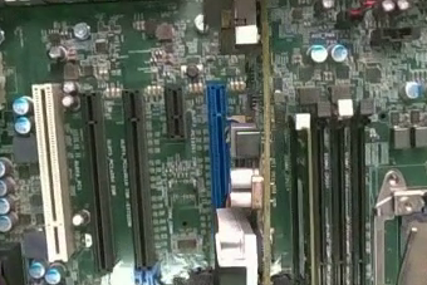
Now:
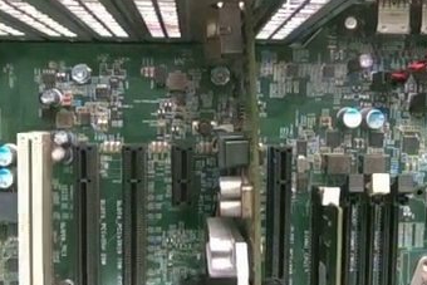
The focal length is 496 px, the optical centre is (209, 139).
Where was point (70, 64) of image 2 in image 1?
[72, 23]
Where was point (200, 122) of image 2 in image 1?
[187, 66]
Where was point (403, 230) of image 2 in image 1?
[370, 150]
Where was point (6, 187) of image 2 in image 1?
[26, 133]
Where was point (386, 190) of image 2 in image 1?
[350, 113]
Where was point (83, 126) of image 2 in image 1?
[87, 76]
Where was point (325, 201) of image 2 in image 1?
[298, 126]
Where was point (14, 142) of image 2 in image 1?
[29, 94]
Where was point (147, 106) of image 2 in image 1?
[141, 55]
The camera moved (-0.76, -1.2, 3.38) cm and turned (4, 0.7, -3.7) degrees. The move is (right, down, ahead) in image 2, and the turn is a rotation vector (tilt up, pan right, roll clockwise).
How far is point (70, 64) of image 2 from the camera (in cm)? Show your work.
Same point in image 1: (72, 23)
Lens distortion: small
Corrected for the turn = (72, 23) rotated by (-4, -0.7, 3.7) degrees = (74, 50)
Parallax in y = 50 - 64 = -14 px
Pixels from centre = 50 - 139 = -89 px
Depth = (focal length × move down - pixels from centre × move ahead) / parallax = (496 × (-1.2) - (-89) × 3.38) / (-14) = (-595.2 - (-300.82)) / (-14) = -294.38 / (-14) = 21.0 cm
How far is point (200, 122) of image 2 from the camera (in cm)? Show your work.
Same point in image 1: (187, 66)
Lens distortion: small
Corrected for the turn = (187, 66) rotated by (-4, -0.7, 3.7) degrees = (185, 100)
Parallax in y = 100 - 122 = -22 px
Pixels from centre = 100 - 139 = -39 px
Depth = (focal length × move down - pixels from centre × move ahead) / parallax = (496 × (-1.2) - (-39) × 3.38) / (-22) = (-595.2 - (-131.82)) / (-22) = -463.38 / (-22) = 21.1 cm
